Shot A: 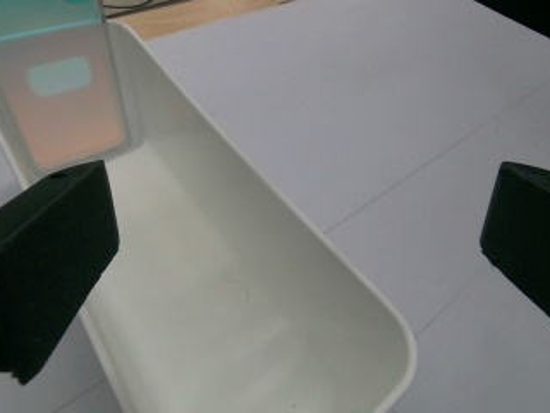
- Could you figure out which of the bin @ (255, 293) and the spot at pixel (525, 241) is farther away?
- the bin @ (255, 293)
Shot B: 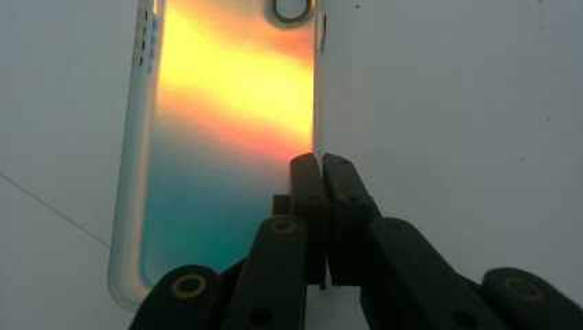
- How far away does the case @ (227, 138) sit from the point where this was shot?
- about 10.0 cm
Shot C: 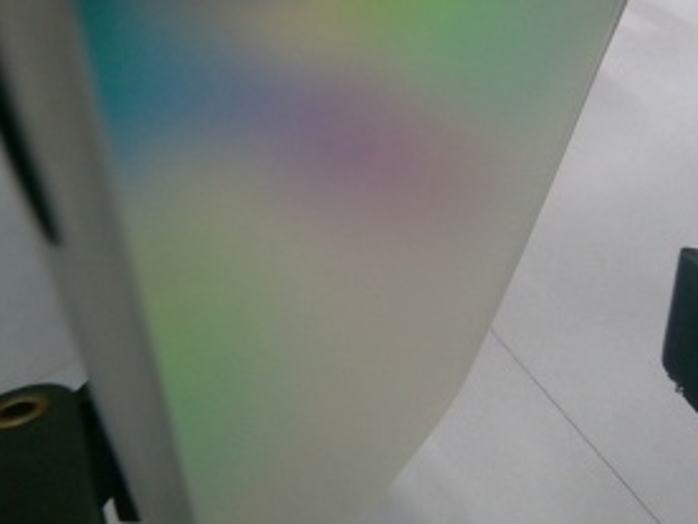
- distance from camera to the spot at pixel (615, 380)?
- about 21.2 cm
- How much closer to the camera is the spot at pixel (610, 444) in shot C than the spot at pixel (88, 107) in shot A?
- 7.8 cm
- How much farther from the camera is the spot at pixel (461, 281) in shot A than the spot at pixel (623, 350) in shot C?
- 4.8 cm
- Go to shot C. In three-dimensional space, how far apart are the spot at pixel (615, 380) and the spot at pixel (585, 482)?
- about 4.3 cm
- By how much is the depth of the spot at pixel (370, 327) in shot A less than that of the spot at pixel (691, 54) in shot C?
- 16.3 cm
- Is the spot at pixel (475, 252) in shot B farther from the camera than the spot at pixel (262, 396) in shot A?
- nope
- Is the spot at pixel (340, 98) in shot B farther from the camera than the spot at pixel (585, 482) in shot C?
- nope
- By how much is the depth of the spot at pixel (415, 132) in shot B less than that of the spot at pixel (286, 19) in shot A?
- 35.6 cm
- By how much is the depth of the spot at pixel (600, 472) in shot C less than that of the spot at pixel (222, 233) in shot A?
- 6.2 cm
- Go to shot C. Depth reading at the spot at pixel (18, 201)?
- about 33.9 cm
